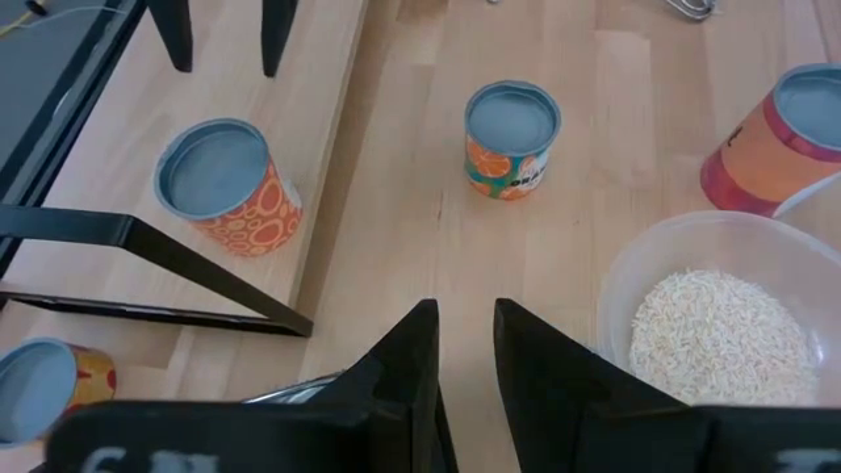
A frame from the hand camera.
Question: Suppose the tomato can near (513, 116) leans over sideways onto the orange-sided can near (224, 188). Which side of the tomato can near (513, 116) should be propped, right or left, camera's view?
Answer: left

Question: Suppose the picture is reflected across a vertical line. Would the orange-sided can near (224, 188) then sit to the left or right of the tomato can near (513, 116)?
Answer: right

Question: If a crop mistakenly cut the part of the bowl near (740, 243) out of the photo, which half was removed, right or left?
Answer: right

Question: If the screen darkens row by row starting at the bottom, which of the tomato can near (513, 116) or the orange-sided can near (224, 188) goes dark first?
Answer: the orange-sided can

